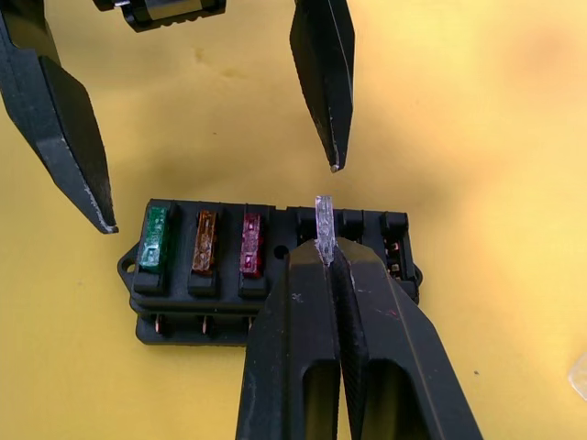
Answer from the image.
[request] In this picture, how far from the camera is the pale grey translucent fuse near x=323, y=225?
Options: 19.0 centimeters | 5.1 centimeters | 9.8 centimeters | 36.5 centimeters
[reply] 9.8 centimeters
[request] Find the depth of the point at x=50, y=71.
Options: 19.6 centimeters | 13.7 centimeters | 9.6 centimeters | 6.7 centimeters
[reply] 9.6 centimeters
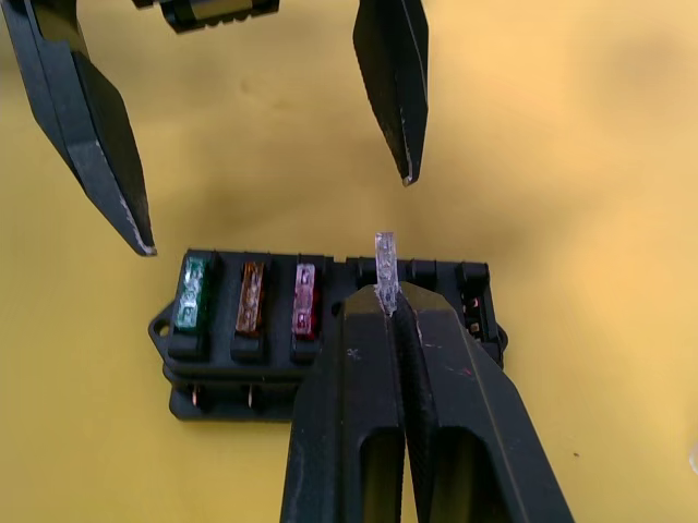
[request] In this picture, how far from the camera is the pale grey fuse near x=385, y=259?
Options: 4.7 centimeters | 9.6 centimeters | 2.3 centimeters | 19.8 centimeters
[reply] 9.6 centimeters
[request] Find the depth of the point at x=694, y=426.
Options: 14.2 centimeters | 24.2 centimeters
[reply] 14.2 centimeters
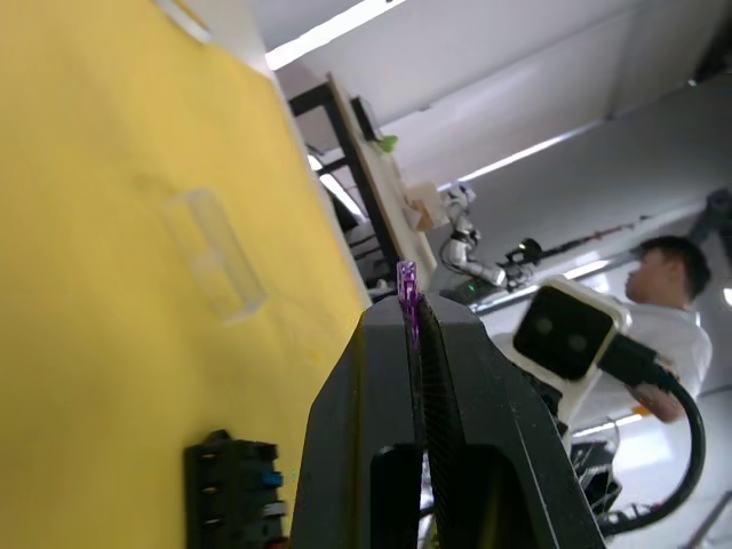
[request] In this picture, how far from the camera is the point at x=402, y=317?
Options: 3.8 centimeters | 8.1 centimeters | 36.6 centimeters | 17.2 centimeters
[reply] 8.1 centimeters
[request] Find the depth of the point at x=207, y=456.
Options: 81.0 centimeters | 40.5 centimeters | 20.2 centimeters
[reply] 20.2 centimeters
